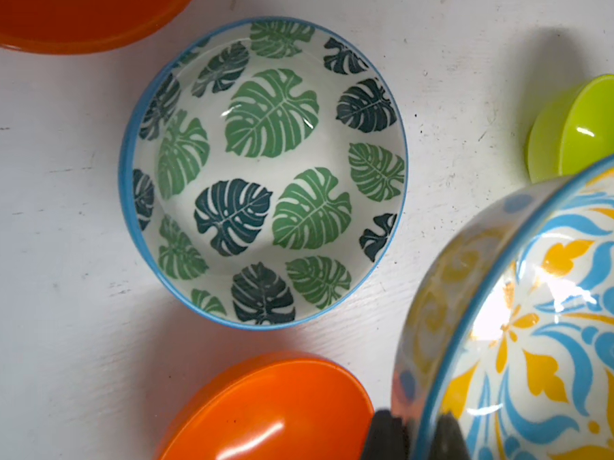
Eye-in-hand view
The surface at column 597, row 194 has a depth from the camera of 116 millimeters.
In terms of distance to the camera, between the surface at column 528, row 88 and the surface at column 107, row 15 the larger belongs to the surface at column 528, row 88.
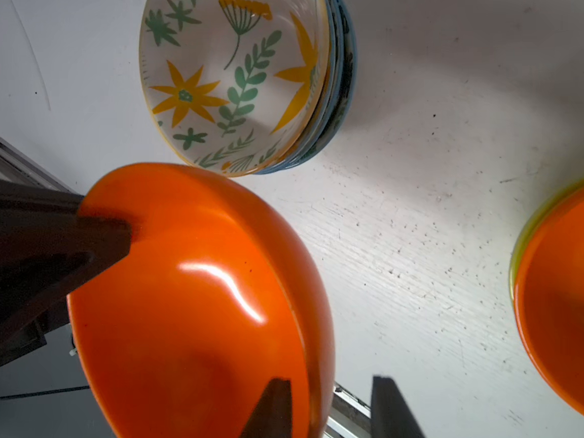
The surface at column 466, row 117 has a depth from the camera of 207 millimeters.
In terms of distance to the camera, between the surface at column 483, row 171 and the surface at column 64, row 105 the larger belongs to the surface at column 64, row 105.
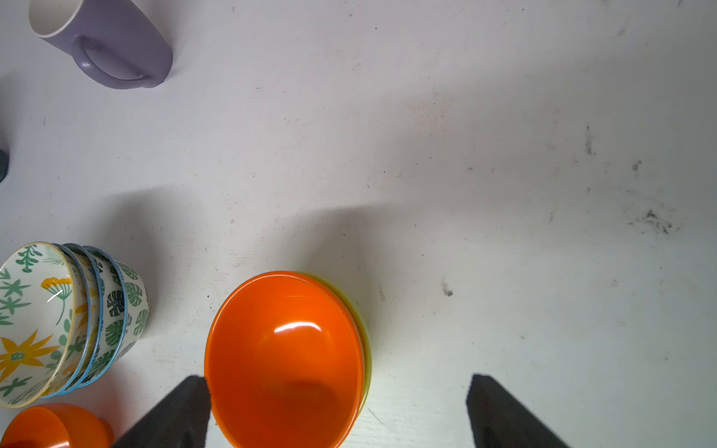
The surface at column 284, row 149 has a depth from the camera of 289 millimeters.
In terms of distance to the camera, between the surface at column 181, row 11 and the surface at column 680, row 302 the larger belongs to the surface at column 181, row 11.
